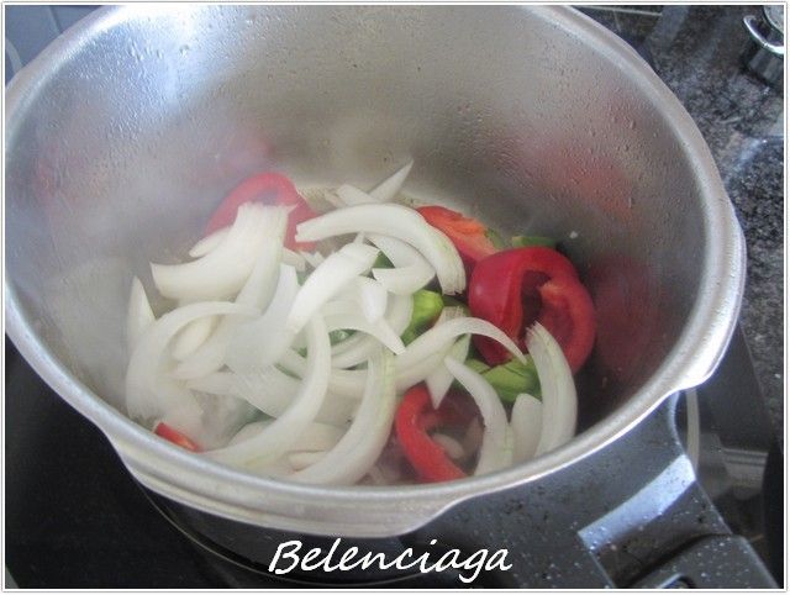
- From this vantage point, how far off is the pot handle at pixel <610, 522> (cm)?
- ~38.6 cm
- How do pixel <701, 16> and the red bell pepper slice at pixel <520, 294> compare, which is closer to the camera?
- The red bell pepper slice at pixel <520, 294>
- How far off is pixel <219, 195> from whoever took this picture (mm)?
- ~536 mm
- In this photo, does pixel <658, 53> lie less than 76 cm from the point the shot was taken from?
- Yes
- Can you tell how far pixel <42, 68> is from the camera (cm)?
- ~43.6 cm
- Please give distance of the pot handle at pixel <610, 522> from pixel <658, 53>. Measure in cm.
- ~26.7 cm
